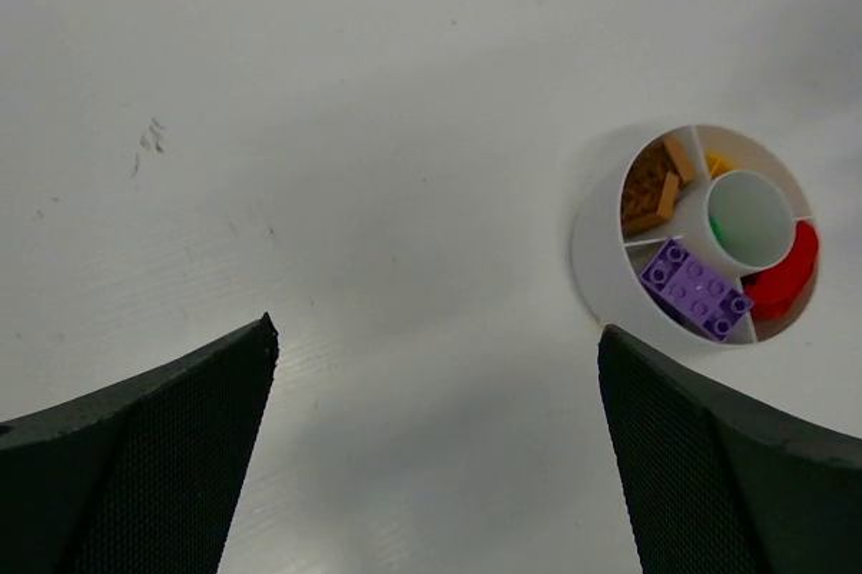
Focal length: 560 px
**Question:** how much do we shift the wrist sideways to center the fingers on the purple brick at x=695, y=291
Give it in centimetres.
**Answer:** Close to 14.5 cm to the right.

**Question:** how far ahead along the gripper direction is the purple brick at x=695, y=291
Give it in centimetres.
**Answer:** That'd be 11.8 cm.

